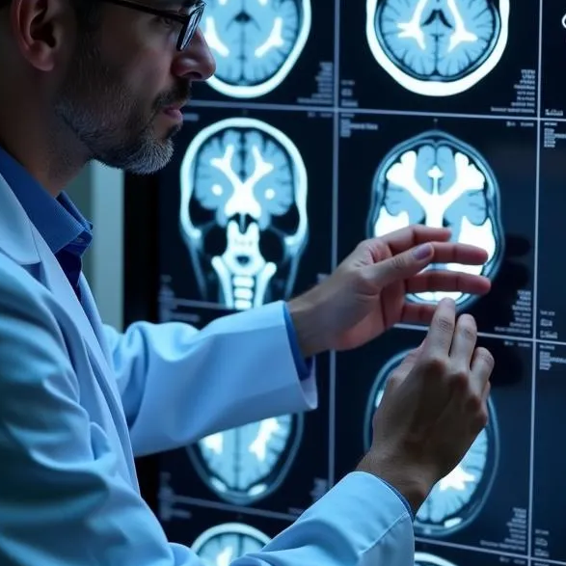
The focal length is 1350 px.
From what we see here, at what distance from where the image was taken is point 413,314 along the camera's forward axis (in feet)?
4.88

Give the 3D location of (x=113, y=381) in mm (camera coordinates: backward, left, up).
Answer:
(-1204, 152, -88)

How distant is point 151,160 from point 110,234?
66cm

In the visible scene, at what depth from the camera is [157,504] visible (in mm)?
1804

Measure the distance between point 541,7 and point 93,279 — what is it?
28.6 inches

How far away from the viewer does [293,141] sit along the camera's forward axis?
1657 millimetres

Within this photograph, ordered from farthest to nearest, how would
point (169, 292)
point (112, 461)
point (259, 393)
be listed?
point (169, 292) > point (259, 393) > point (112, 461)

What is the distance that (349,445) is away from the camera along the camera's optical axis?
1663 millimetres

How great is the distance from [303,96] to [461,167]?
0.22 meters

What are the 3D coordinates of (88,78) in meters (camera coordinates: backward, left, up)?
(-1.14, 0.16, 0.17)

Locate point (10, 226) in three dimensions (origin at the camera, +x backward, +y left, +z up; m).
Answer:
(-1.11, 0.22, 0.05)

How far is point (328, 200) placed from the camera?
1.64 metres

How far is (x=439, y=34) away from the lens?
154 cm

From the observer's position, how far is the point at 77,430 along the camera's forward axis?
0.97 metres

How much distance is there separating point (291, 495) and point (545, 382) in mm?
379

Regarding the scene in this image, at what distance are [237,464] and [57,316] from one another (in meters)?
0.71

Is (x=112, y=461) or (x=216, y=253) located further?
(x=216, y=253)

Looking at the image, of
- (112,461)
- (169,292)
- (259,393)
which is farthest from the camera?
(169,292)

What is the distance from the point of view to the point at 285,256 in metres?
1.68

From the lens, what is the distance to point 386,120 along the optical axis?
5.20 feet

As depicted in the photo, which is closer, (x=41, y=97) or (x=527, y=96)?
(x=41, y=97)

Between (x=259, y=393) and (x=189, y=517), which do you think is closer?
(x=259, y=393)

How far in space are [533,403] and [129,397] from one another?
17.8 inches
